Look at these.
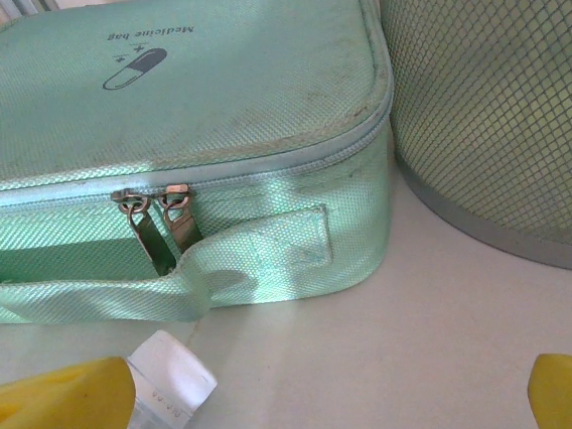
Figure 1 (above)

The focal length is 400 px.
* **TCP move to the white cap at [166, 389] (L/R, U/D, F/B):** left: 5.3 centimetres, down: 3.2 centimetres and forward: 2.5 centimetres
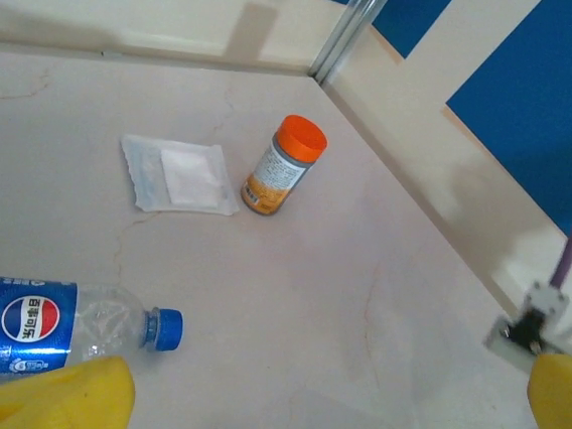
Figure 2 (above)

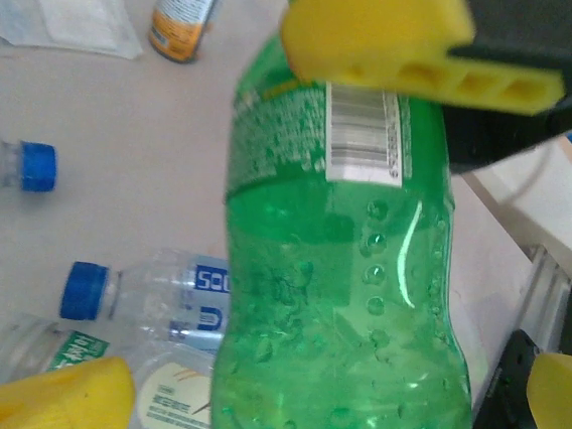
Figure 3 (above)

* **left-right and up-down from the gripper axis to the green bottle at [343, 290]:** right: 0.2 centimetres and up: 2.6 centimetres
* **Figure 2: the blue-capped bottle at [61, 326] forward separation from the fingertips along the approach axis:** 11.2 centimetres
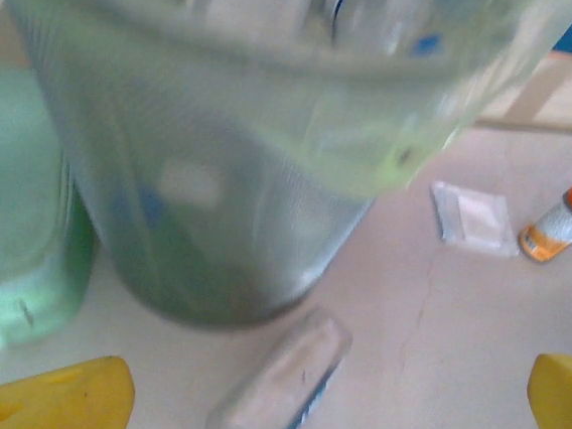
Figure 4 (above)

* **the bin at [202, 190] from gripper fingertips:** 12.8 centimetres
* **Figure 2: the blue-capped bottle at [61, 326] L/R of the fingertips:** left
